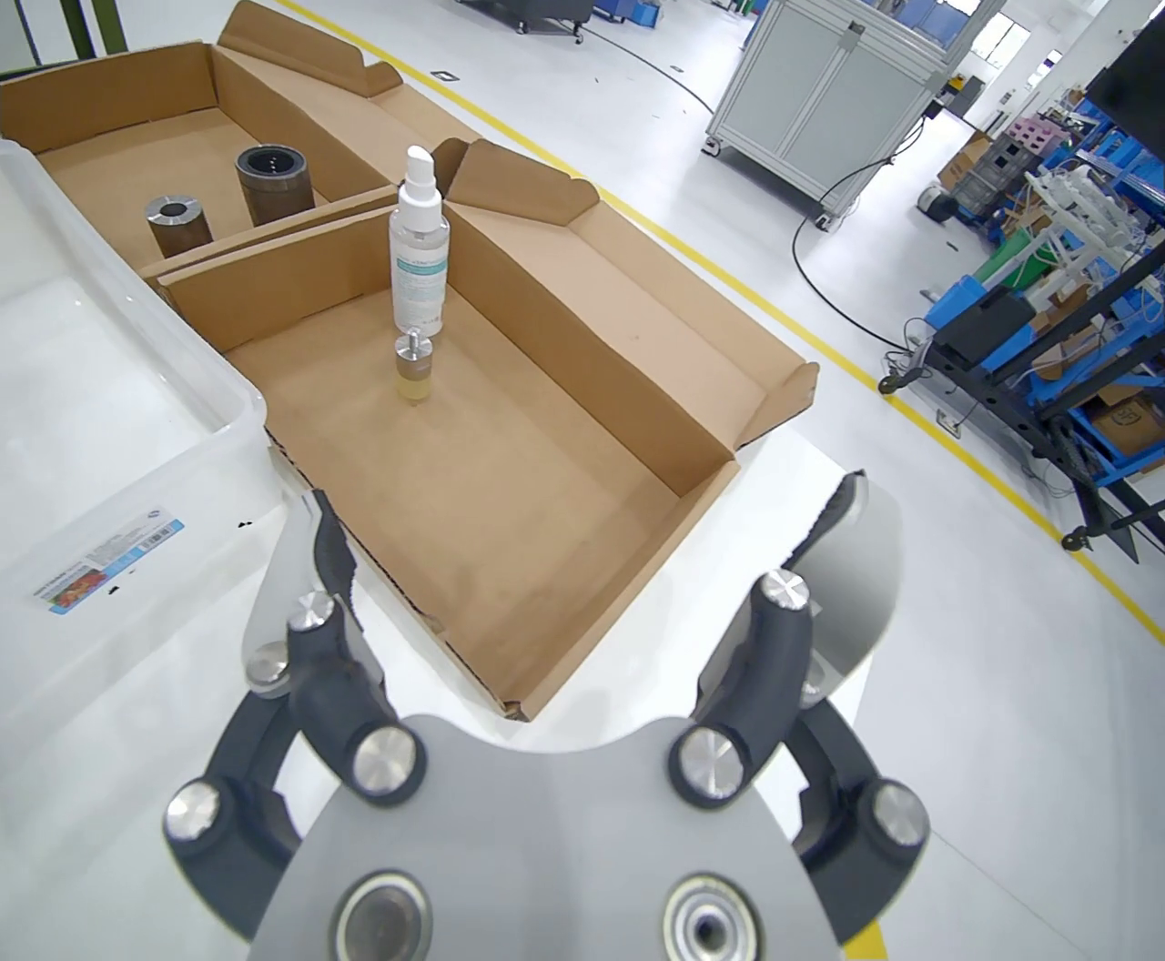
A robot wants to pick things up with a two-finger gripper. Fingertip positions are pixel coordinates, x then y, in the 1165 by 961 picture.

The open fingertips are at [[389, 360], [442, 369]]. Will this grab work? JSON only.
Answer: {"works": true}

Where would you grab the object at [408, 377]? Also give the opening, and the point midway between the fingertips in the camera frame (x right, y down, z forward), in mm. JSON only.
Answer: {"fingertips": [[370, 364], [456, 380]], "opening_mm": 61, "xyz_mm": [-113, -70, 321]}

